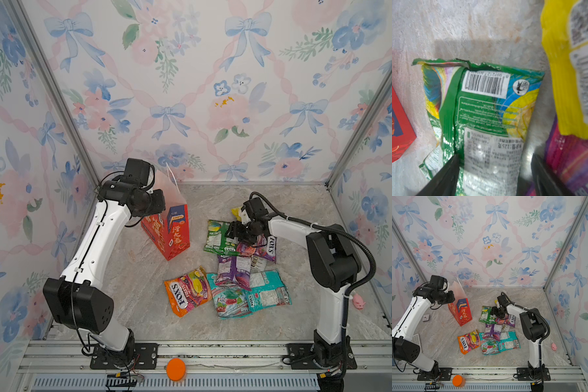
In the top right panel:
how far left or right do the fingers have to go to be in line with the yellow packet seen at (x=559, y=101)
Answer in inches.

Right 1.4 in.

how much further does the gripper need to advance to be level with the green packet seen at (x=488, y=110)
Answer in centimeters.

Roughly 0.6 cm.

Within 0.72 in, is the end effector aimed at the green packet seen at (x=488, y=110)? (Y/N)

N.

